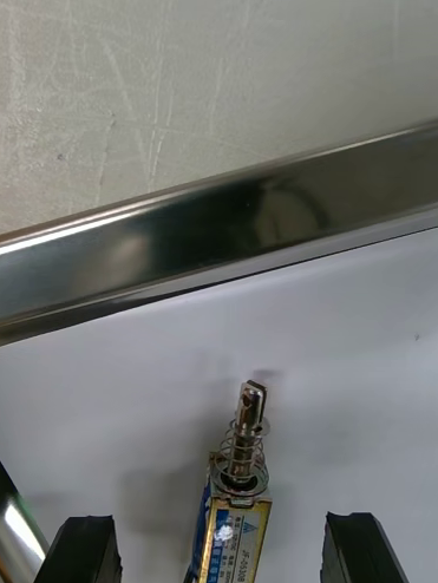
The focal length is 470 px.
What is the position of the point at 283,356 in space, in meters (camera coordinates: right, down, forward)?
(0.015, 0.015, 0.105)

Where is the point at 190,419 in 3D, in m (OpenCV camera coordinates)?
(-0.007, 0.030, 0.108)

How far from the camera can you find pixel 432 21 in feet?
0.289

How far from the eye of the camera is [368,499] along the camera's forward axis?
119mm

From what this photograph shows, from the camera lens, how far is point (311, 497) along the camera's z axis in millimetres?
117

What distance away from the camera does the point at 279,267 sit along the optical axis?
98mm

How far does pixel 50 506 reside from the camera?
113mm

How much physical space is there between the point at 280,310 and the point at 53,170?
2.14 inches

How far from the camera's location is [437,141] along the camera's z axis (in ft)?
0.222

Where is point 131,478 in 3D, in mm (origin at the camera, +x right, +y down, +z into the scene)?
(-21, 46, 112)

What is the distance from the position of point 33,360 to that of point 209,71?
0.227 feet

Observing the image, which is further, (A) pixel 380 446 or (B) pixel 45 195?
(A) pixel 380 446

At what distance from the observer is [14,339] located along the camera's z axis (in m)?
0.099

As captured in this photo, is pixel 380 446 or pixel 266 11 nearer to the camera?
pixel 266 11

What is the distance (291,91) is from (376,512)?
0.347 ft

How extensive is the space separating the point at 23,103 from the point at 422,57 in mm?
76

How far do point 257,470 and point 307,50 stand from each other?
88 millimetres

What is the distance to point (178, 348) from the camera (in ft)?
0.336

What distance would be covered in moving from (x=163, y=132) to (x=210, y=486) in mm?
76

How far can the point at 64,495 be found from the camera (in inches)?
4.40
